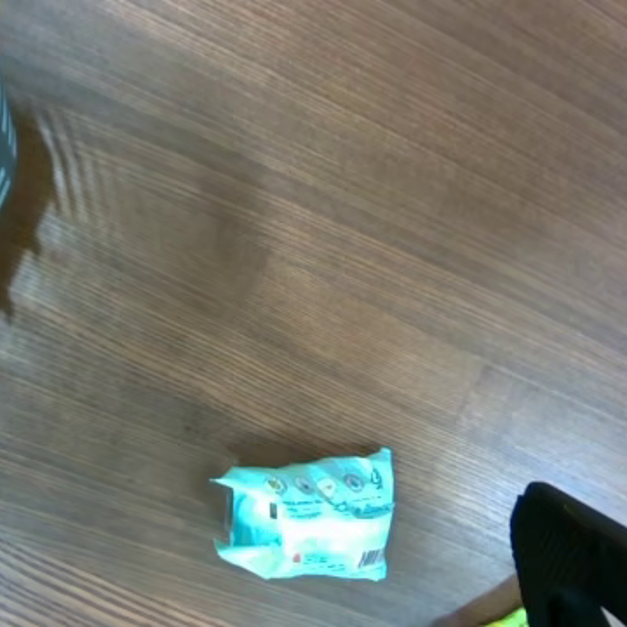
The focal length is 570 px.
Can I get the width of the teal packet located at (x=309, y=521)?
6.0cm
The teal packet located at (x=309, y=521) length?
9.6cm
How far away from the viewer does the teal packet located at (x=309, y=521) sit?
31.2cm
